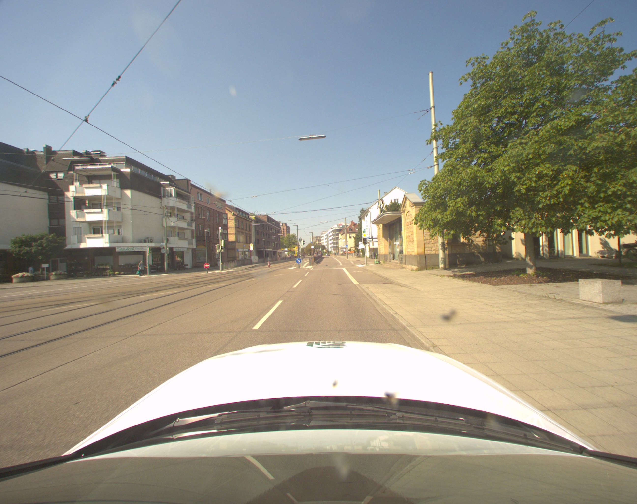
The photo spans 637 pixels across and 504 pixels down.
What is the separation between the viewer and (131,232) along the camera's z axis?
28.1m

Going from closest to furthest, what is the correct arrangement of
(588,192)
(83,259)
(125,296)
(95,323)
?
(95,323)
(588,192)
(125,296)
(83,259)

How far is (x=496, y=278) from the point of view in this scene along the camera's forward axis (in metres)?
10.2

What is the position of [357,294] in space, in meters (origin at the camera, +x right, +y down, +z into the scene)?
(1.31, 1.62, 8.99)

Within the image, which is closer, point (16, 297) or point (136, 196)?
point (16, 297)

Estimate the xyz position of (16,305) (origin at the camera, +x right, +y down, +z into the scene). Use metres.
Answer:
(-12.56, 2.21, 9.77)

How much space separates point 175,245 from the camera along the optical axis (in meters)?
33.3

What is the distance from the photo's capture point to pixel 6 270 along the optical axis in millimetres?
24752

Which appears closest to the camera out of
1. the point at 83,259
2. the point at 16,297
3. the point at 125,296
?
the point at 125,296

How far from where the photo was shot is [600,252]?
15444mm

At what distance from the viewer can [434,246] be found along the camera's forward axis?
1567cm

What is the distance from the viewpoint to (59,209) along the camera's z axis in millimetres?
28534

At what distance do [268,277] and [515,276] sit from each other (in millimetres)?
14350

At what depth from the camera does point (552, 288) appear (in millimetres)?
7450

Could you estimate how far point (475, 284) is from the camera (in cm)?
899

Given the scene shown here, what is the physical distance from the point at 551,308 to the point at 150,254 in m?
37.7

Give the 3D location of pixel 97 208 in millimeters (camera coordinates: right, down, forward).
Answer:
(-26862, -4917, 28419)

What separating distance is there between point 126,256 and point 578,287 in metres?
37.9

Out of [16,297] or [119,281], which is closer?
[16,297]

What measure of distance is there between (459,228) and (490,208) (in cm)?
128

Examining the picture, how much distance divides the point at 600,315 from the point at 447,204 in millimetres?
5357

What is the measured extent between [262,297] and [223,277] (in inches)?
487
